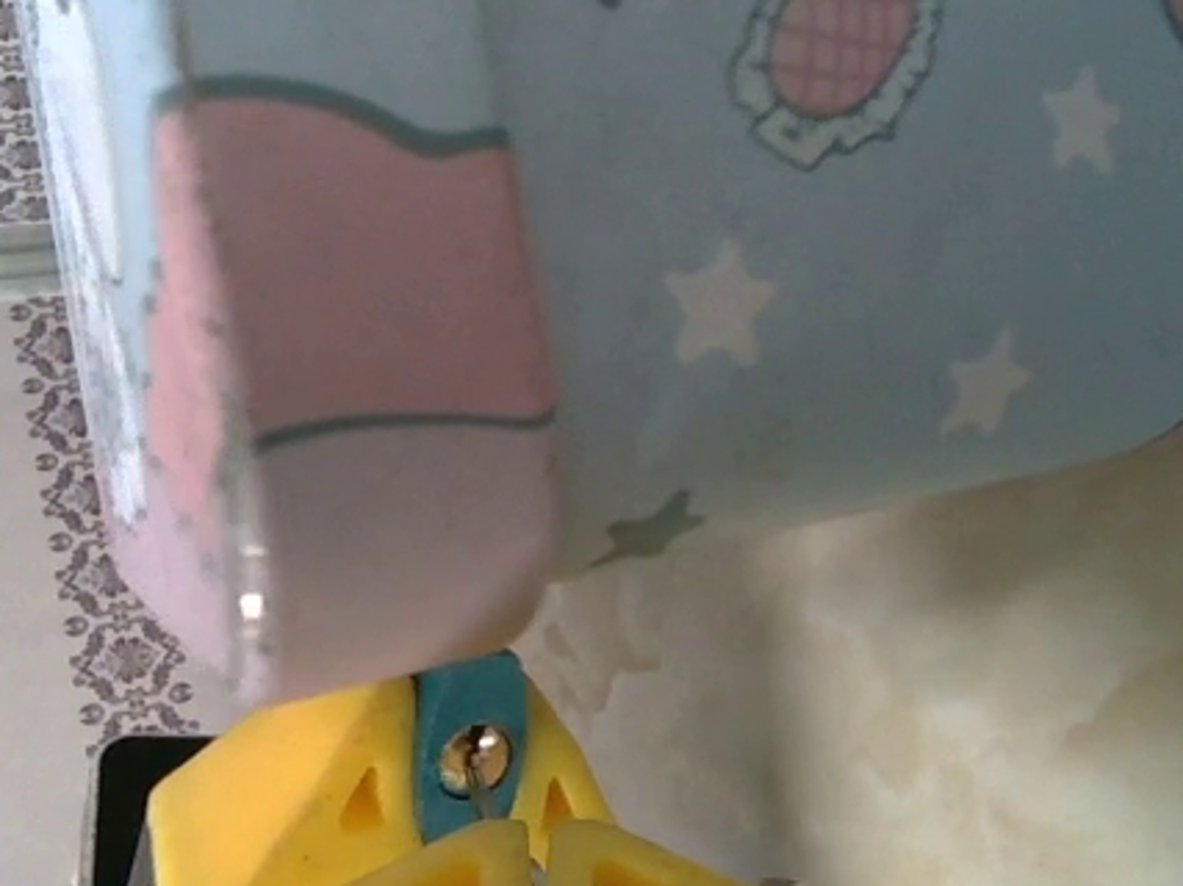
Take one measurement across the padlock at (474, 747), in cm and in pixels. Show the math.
Physical span ~ 1.2 cm
Opposite edges: (414, 747), (525, 747)
Apparent span = 525 - 414 = 111 px
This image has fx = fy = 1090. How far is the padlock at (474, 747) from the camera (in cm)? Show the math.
Depth = focal length * physical span / apparent span = 1090 * 1.2 / 111 = 11.8 cm
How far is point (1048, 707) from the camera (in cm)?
10.4
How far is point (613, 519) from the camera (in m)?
0.07
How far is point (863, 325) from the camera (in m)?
0.07
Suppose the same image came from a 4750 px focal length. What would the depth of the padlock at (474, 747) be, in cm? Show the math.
Depth = focal length * physical span / apparent span = 4750 * 1.2 / 111 = 51.4 cm
